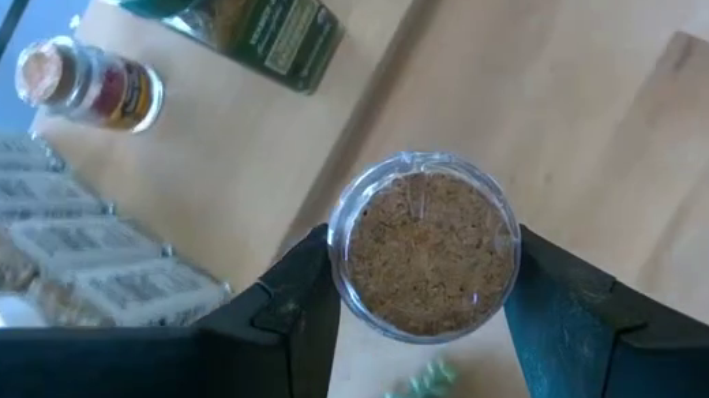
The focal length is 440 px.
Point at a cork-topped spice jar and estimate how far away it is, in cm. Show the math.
Pixel: (424, 233)
Edges: (330, 248), (520, 248)
Span in pixels = 520 - 330 = 190 px
Actual span ~ 3.5 cm
Depth = focal length * actual span / span in pixels = 440 * 3.5 / 190 = 8.1 cm
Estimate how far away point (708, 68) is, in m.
0.214
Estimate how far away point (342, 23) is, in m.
0.226
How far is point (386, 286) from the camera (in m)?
0.081
